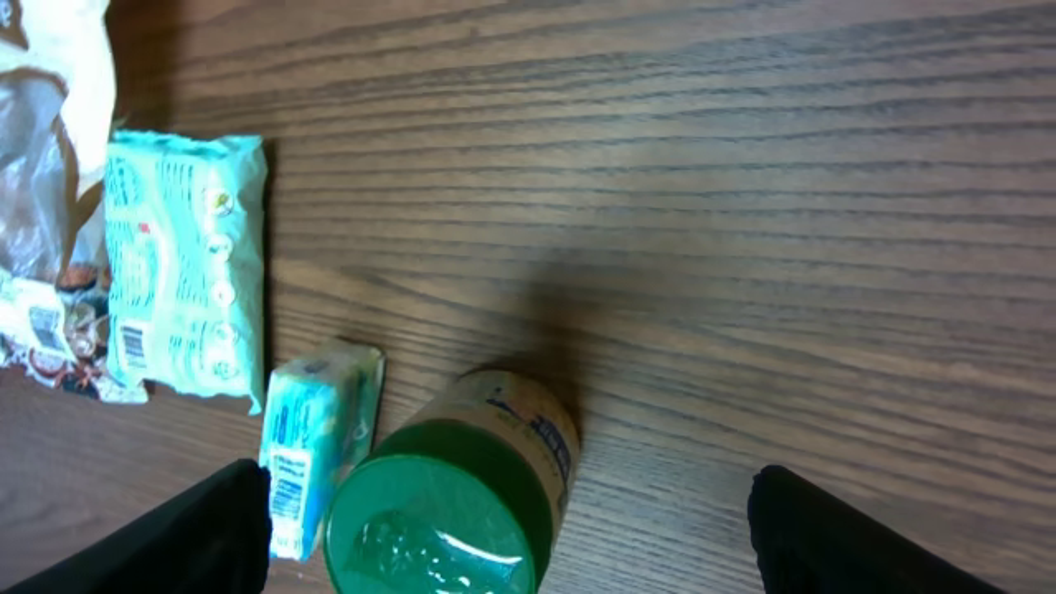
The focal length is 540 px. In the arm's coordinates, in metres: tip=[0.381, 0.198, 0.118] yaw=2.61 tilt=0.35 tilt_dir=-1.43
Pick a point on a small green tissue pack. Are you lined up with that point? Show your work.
Small green tissue pack: pixel (324, 388)
Spot straight below the gripper: (593, 334)
Offset right in the picture ≈ -0.092 m
Offset up in the picture ≈ -0.015 m
Picture right, in the arm's axes = (cos(yaw), sin(yaw)) = (cos(2.61), sin(2.61)) = (-0.862, 0.507)
Picture up, in the arm's axes = (-sin(yaw), cos(yaw)) = (-0.507, -0.862)
Move = offset right · picture right + offset up · picture up = -0.092 · (-0.862, 0.507) + (-0.015) · (-0.507, -0.862) = (0.087, -0.034) m
Target = tip + move = (0.381, 0.198) + (0.087, -0.034) = (0.468, 0.164) m
Length of the move = √(0.087² + (-0.034)²) = 0.093 m
Lined up (within 0.02 m)? 0.093 ≥ 0.02, so no
